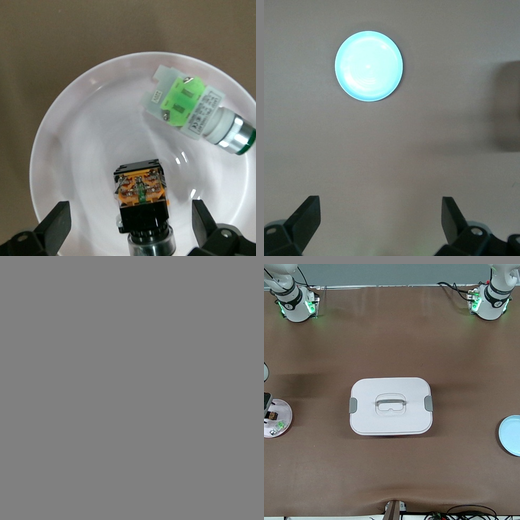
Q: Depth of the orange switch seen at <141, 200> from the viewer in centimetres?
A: about 14.2 cm
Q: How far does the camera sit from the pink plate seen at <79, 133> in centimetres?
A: about 17.0 cm
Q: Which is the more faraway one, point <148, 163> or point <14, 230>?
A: point <14, 230>
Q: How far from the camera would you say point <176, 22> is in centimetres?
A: about 16.3 cm
